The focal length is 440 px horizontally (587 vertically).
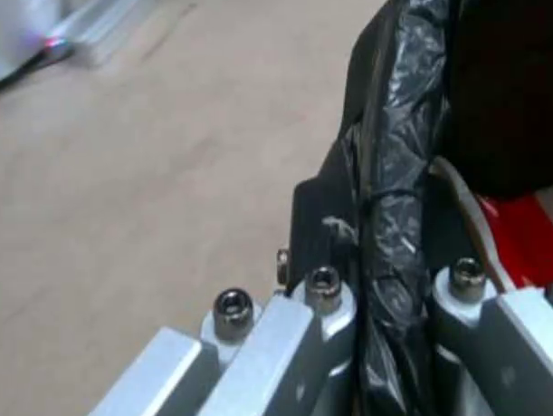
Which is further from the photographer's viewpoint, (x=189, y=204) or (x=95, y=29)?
(x=95, y=29)

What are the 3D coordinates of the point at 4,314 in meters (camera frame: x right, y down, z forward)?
(-0.359, 0.105, 0.610)

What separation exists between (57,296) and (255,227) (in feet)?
0.903

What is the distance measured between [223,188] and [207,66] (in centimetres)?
28.6

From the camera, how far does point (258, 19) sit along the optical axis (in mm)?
993

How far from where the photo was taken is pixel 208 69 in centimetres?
89.7

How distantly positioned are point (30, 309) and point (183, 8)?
648mm

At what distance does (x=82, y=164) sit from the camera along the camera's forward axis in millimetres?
763

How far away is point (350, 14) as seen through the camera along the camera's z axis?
0.976m

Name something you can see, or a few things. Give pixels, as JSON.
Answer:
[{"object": "black liner", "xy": [398, 147]}]

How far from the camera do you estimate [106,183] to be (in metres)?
0.732

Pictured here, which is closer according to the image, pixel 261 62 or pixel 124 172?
pixel 124 172

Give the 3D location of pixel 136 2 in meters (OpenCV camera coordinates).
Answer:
(-0.324, -0.357, 1.023)

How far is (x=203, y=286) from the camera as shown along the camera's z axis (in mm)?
598

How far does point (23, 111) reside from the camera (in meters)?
0.869

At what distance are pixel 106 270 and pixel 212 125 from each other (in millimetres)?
266

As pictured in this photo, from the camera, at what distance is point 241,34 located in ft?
3.156

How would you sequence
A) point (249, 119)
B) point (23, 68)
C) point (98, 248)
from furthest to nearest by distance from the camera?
1. point (23, 68)
2. point (249, 119)
3. point (98, 248)
